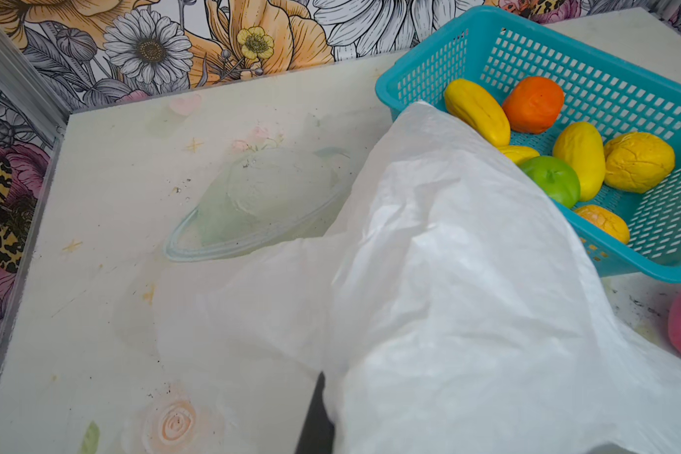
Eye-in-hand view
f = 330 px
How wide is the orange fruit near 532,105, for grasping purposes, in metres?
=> 0.068 m
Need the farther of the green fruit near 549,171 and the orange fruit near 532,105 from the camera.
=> the orange fruit
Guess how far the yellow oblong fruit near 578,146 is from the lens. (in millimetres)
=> 421 mm
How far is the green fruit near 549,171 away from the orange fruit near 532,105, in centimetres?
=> 11.8 cm
